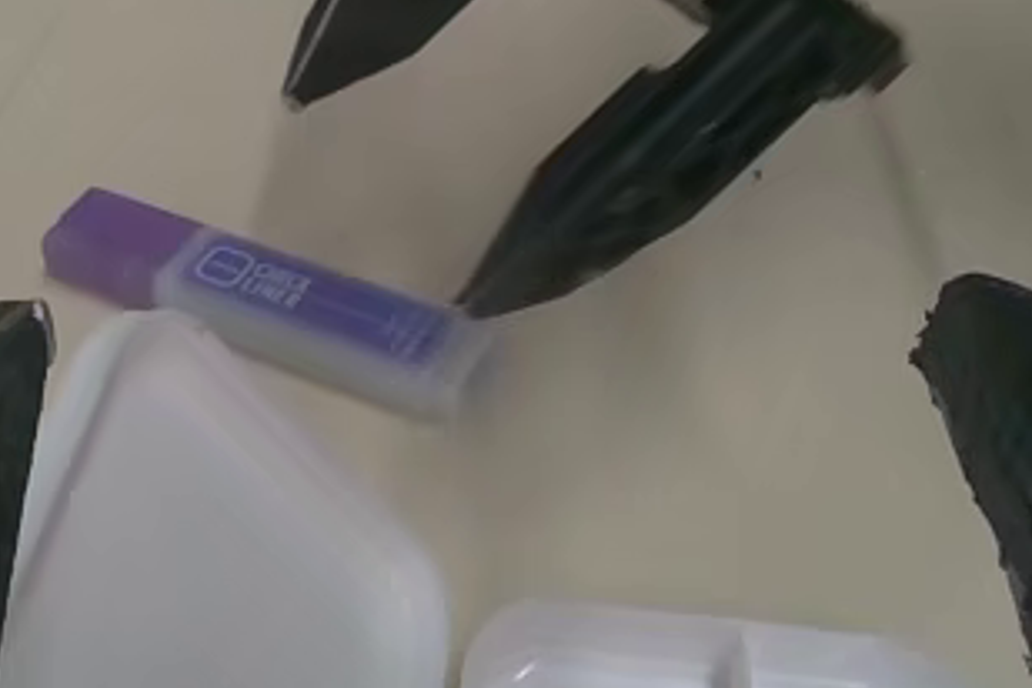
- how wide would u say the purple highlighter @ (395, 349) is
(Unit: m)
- Maybe 0.022 m.
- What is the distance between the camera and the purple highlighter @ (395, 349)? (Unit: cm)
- It's 29.0 cm away.
